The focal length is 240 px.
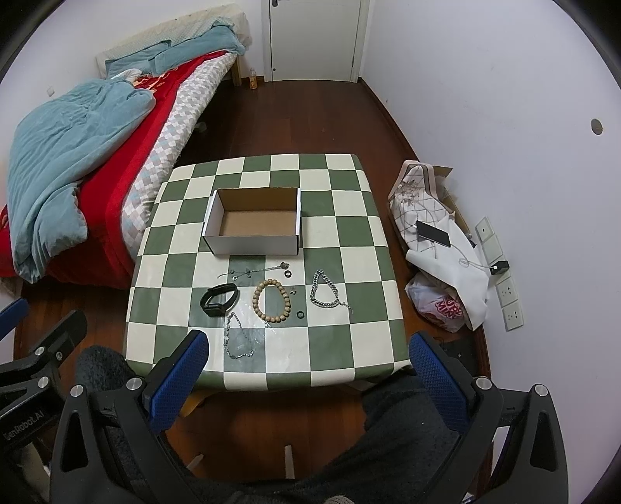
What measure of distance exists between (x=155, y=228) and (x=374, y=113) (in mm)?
1848

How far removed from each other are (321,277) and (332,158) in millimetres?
368

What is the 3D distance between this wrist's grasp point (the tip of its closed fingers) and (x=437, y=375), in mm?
72

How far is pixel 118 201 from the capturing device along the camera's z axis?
0.49 m

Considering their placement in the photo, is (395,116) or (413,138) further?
(395,116)

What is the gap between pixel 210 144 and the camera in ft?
4.42

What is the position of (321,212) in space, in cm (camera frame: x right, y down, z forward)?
(2.9, -11.7, 53.8)

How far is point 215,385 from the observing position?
36.6 cm

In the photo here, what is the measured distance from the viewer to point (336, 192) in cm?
56.9

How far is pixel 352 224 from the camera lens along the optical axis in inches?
20.79

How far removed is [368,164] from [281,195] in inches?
39.62

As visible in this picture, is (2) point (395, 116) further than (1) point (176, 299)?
Yes

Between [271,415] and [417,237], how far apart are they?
0.84 m

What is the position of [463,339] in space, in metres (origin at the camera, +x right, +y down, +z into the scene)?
(0.654, 0.323, 0.823)

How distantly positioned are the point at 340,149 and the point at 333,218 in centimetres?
102.3

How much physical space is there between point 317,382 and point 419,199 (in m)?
0.85

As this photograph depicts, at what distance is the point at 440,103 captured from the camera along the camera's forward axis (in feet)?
2.89

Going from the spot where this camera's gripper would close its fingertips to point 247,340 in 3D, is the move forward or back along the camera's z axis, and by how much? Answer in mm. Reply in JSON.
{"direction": "forward", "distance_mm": 275}

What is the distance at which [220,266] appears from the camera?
468mm

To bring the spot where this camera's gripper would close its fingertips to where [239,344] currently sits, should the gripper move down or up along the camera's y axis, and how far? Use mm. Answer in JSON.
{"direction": "down", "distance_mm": 109}

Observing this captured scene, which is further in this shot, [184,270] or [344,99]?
[344,99]

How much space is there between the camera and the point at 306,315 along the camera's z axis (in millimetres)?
431

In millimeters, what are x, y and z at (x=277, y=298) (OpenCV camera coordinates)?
(-58, 66, 443)

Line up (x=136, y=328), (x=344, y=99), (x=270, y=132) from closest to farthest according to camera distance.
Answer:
(x=136, y=328) < (x=270, y=132) < (x=344, y=99)

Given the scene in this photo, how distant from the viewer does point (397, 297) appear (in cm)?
45.7

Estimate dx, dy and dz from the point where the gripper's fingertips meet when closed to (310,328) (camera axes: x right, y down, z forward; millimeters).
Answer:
(2, 80, 292)

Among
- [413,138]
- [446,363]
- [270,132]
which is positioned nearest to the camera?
[446,363]
